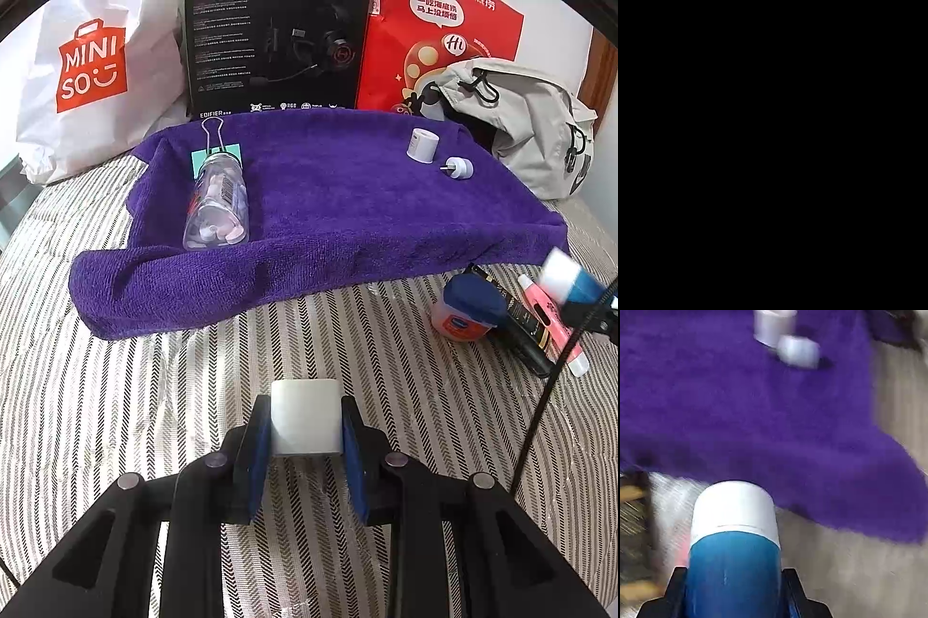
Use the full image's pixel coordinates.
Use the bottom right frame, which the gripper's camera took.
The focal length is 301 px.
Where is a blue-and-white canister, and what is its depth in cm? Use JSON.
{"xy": [735, 583], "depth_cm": 9.1}
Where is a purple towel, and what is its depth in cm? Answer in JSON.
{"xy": [681, 411], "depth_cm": 19.5}
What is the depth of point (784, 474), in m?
0.14
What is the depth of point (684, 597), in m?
0.10
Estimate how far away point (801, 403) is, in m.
0.19
